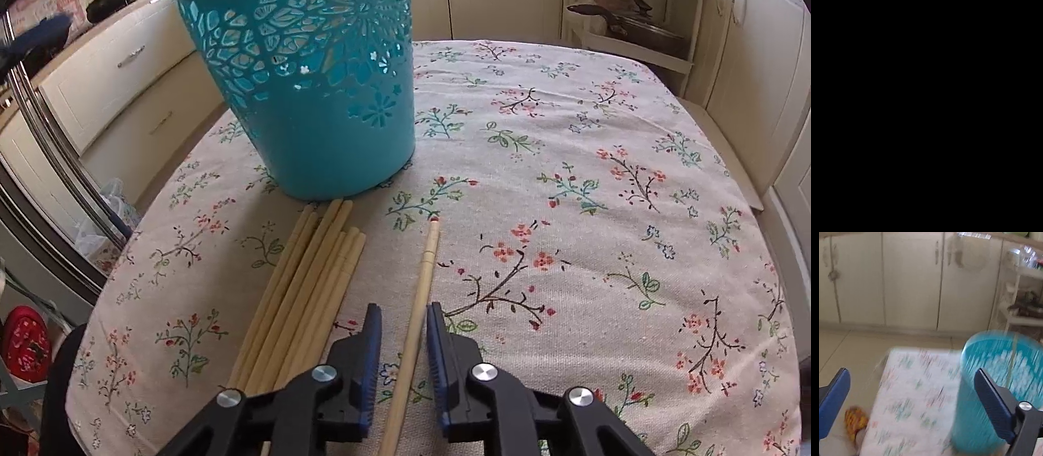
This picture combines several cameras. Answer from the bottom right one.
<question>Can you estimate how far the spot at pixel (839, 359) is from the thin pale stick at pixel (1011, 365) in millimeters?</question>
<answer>996 millimetres.</answer>
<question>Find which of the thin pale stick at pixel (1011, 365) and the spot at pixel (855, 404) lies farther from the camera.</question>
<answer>The spot at pixel (855, 404).</answer>
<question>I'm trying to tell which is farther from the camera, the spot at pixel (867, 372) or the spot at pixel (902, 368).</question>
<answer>The spot at pixel (867, 372).</answer>
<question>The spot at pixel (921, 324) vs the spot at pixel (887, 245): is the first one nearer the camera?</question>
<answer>No.</answer>
